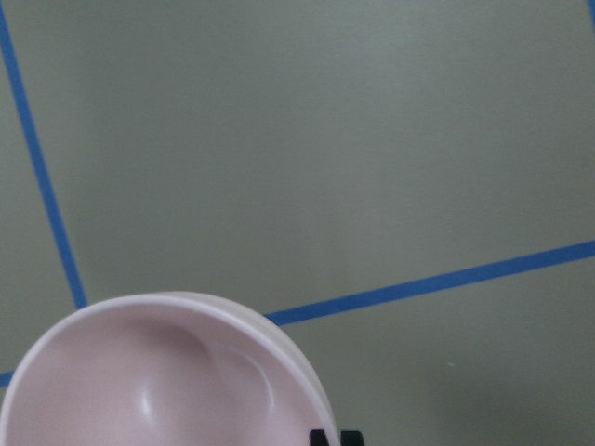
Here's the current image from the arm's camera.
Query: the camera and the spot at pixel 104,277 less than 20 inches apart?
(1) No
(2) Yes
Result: (2)
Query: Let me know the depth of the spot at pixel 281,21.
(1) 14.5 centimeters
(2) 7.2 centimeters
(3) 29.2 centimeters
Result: (3)
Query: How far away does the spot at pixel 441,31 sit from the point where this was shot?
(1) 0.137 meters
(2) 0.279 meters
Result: (2)
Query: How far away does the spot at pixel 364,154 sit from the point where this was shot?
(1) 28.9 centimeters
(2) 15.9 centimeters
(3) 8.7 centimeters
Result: (1)
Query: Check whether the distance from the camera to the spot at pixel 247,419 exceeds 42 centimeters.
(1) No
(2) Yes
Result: (1)
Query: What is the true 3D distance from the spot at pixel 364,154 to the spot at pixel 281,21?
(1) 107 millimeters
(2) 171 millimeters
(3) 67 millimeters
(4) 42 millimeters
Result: (1)
